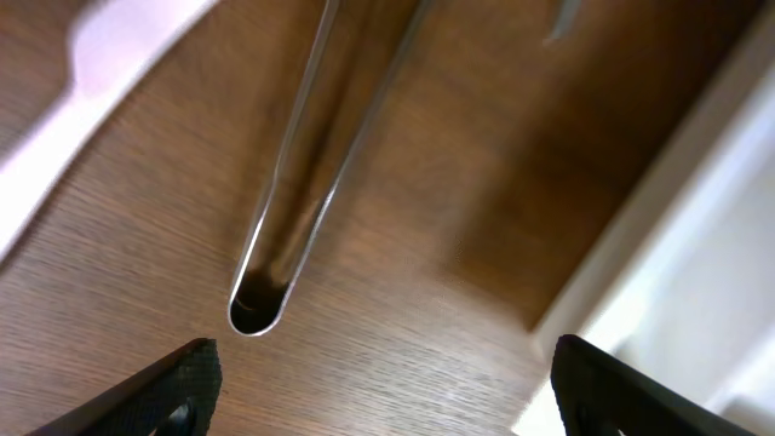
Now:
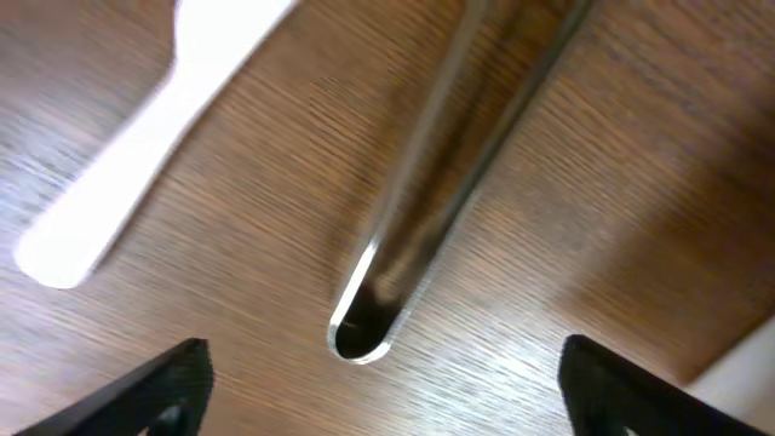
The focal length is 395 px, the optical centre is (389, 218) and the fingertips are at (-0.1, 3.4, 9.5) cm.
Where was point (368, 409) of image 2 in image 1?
[274, 389]
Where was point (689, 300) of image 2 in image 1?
[526, 262]
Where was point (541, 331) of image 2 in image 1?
[416, 299]
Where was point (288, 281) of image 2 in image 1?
[189, 273]
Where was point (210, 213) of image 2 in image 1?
[111, 216]
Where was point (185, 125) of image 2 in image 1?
[84, 137]
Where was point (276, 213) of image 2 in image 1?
[174, 212]
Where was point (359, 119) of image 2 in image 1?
[241, 128]
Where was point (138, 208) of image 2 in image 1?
[37, 215]
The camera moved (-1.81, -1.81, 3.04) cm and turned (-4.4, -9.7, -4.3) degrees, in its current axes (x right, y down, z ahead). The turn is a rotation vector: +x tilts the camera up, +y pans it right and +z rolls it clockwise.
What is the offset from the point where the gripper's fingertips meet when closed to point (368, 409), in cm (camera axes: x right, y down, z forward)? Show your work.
In image 1: (274, 389)
Lens distortion: small
With the camera's turn undone = (274, 389) rotated by (4.4, 9.7, 4.3) degrees = (335, 343)
Shift in y = 343 − 409 = -66 px
Pixels from centre = 343 − 218 = 125 px
Depth = (focal length × move down − pixels from centre × move ahead) ÷ shift = (395 × (-1.81) − 125 × 3.04) ÷ (-66) = (-714.95 − 380) ÷ (-66) = -1094.95 ÷ (-66) = 16.6 cm
Right of the camera = (x − centre x) × depth ÷ focal length = (368 − 389) × 16.6 ÷ 395 = -0.9 cm
Down from the camera = (y − centre y) × depth ÷ focal length = (409 − 218) × 16.6 ÷ 395 = 8.0 cm
Offset = (right, down, depth) − fingertips = (-0.9, 8.0, 16.6) − (-0.1, 3.4, 9.5) = (-0.8, 4.6, 7.1) cm
If I closed now, would that point be between the fingertips? no
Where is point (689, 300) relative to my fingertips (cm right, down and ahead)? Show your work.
In image 1: (526, 262)
Lens distortion: small
With the camera's turn undone = (526, 262) rotated by (4.4, 9.7, 4.3) degrees = (602, 247)
Shift in x = 602 − 689 = -87 px
Pixels from centre = 602 − 389 = 213 px
Depth = (focal length × move right − pixels from centre × move ahead) ÷ shift = (395 × (-1.81) − 213 × 3.04) ÷ (-87) = (-714.95 − 647.52) ÷ (-87) = -1362.47 ÷ (-87) = 15.7 cm
Right of the camera ≈ 12.1 cm
Down from the camera ≈ 3.3 cm
Offset = (right, down, depth) − fingertips = (12.1, 3.3, 15.7) − (-0.1, 3.4, 9.5) = (12.2, -0.1, 6.2) cm
If I closed now, would that point be between the fingertips? no
